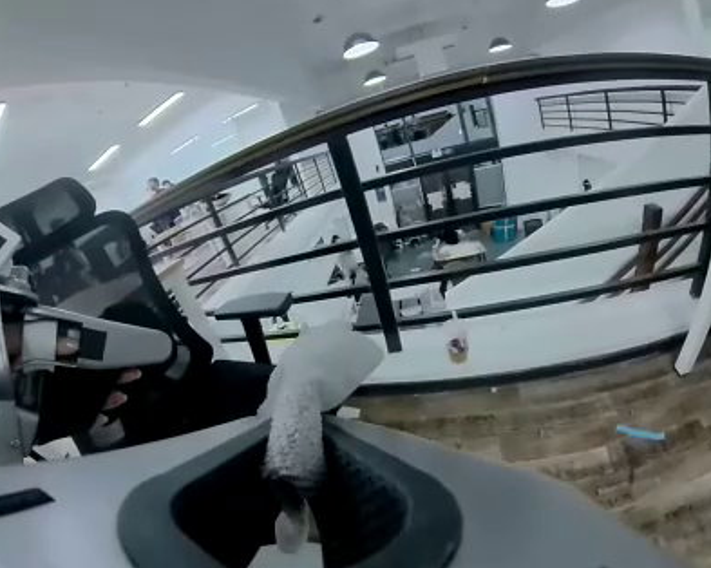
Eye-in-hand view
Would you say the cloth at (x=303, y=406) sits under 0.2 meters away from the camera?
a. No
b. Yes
b
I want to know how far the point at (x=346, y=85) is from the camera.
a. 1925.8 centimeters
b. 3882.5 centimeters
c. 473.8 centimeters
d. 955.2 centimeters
c
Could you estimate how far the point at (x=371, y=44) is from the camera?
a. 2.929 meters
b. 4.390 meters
a
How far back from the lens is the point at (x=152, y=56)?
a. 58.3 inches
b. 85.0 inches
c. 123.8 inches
a
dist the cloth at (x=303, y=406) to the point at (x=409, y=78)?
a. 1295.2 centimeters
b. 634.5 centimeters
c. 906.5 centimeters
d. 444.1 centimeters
b
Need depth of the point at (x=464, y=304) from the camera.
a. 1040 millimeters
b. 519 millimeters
a
